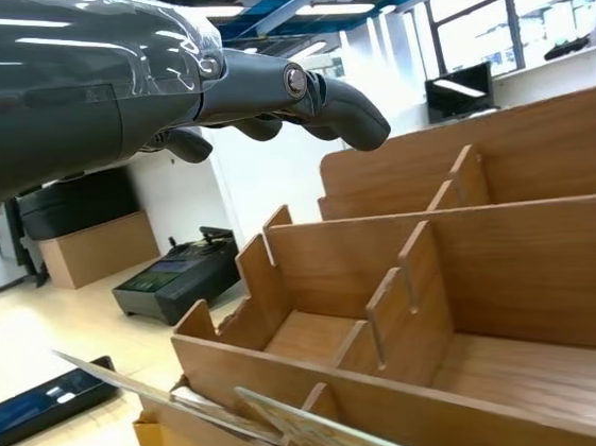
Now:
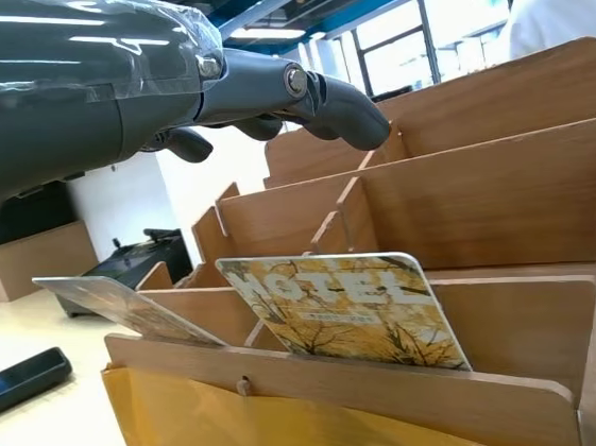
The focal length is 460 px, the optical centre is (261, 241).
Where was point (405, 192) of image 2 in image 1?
[484, 245]
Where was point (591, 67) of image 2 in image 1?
out of view
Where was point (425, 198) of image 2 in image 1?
[510, 254]
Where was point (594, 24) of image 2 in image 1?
out of view
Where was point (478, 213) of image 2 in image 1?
[582, 281]
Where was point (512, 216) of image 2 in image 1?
out of view
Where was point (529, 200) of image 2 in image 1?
out of view
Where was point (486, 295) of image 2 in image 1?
out of view
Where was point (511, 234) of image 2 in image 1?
out of view
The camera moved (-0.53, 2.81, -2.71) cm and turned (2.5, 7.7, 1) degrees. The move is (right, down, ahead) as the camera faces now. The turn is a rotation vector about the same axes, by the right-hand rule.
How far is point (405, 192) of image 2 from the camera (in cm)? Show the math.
In image 1: (484, 245)
Lens distortion: small
Without the rotation = (484, 245) rotated by (-2.5, -7.7, -1) degrees = (412, 261)
Disparity in y = 261 - 192 = 69 px
Pixels from centre = 261 - 241 = 20 px
Depth = (focal length * move down - pixels from centre * move ahead) / disparity = (460 * 2.81 - 20 * (-2.71)) / 69 = (1292.6 - (-54.2)) / 69 = 1346.8 / 69 = 19.5 cm
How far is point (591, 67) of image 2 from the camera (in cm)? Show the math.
In image 1: out of view, so can't triangulate
Estimated depth: about 17.9 cm
